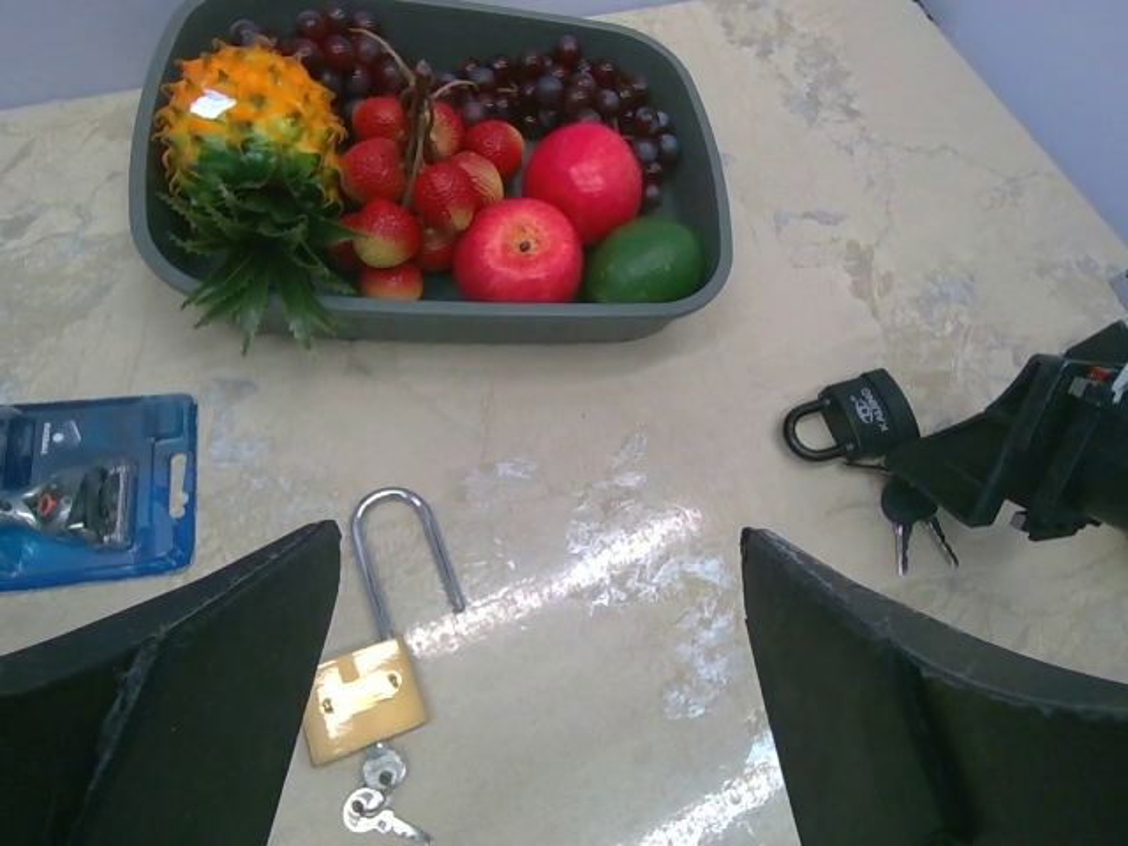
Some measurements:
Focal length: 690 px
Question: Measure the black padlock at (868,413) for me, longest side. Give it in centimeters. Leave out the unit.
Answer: 8.6

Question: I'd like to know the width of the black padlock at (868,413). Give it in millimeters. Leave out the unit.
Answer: 52

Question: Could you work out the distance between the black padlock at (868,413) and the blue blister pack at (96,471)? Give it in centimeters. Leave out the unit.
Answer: 45.8

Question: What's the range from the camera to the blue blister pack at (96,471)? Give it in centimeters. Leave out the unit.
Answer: 35.8

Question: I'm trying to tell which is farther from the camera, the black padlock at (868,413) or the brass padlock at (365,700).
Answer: black padlock

